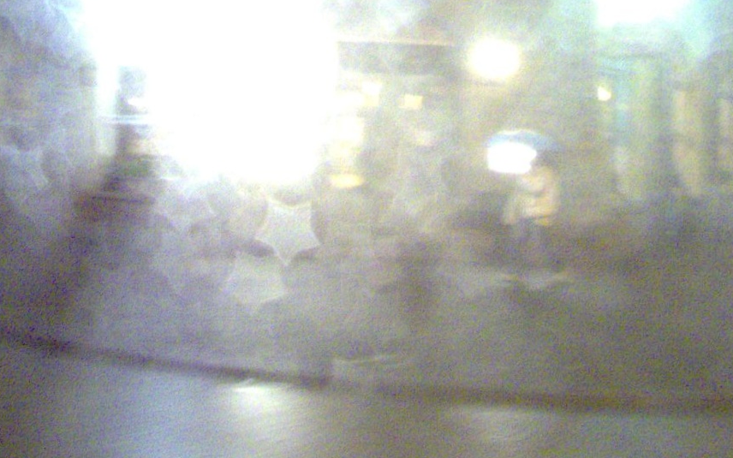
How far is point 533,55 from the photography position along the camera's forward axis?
12.2 metres

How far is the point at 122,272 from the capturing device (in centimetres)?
966

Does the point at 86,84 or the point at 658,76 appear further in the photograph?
the point at 658,76

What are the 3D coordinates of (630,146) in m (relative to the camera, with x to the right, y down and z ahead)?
(4.17, -1.33, 15.01)

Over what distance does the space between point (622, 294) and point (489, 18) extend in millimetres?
4083

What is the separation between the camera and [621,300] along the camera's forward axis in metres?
9.50

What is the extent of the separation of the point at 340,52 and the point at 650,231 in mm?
5832

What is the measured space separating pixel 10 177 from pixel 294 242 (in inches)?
242

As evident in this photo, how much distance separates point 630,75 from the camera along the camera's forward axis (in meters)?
14.9

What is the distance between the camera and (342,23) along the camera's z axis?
1182 cm

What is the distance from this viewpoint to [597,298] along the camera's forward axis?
957cm

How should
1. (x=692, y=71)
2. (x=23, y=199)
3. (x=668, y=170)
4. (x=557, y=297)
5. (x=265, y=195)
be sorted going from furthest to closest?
(x=692, y=71)
(x=668, y=170)
(x=23, y=199)
(x=265, y=195)
(x=557, y=297)

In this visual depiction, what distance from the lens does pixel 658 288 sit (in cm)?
1062

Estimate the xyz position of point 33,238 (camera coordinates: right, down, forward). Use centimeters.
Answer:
(-487, 18, 1195)

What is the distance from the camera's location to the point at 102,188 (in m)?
13.0

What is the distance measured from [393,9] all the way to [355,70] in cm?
96

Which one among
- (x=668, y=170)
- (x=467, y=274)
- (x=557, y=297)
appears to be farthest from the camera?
(x=668, y=170)

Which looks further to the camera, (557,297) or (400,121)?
(400,121)

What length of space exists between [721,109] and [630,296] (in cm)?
950

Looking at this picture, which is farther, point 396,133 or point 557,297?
point 396,133

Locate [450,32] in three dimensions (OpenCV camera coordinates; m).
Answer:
(1.15, -2.64, 12.20)

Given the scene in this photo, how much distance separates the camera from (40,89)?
13795 mm

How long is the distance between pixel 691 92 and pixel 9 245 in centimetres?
1292
